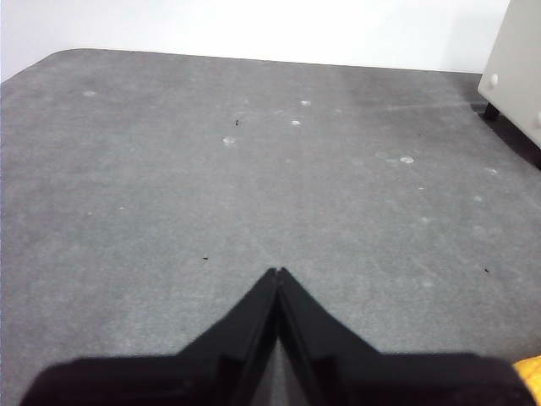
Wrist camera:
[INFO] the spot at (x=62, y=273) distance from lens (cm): 27
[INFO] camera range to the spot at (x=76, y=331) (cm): 24
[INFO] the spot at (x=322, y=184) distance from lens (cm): 39
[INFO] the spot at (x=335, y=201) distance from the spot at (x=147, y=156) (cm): 20
